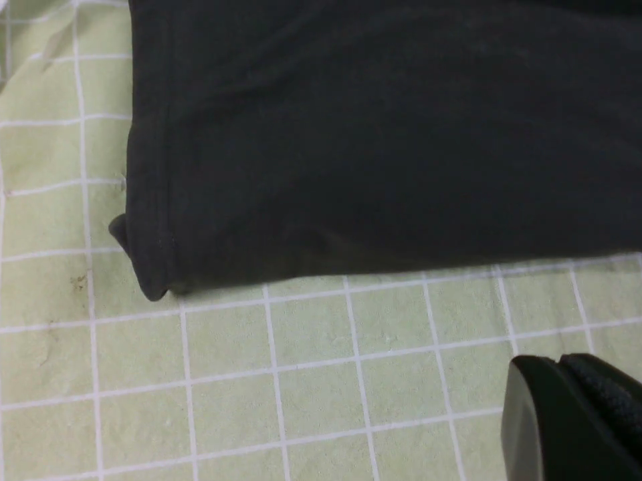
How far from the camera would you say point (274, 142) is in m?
0.346

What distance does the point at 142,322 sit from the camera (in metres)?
0.335

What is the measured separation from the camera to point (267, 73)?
1.219ft

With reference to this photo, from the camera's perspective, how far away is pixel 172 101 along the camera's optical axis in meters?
0.357

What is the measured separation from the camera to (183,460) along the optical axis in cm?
31.9

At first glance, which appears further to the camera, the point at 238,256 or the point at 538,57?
the point at 538,57

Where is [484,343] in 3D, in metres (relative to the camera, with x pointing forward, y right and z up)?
(0.359, 0.097, -0.061)

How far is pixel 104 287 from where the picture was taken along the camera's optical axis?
33.5 centimetres

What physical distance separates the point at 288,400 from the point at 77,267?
5.43 inches

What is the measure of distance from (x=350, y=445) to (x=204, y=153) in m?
0.184

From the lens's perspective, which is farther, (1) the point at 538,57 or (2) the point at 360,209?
(1) the point at 538,57

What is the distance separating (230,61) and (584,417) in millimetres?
322

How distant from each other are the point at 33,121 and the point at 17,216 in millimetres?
56

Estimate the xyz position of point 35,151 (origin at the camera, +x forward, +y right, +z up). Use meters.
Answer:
(0.348, -0.163, 0.051)

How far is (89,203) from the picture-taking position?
343mm

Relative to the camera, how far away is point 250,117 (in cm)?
35.4

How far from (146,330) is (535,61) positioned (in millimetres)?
298

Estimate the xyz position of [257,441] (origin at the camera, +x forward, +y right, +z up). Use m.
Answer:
(0.327, -0.034, -0.109)

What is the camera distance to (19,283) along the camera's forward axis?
32.8 centimetres

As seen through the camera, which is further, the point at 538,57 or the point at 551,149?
the point at 538,57

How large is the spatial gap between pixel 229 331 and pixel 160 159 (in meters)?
0.105
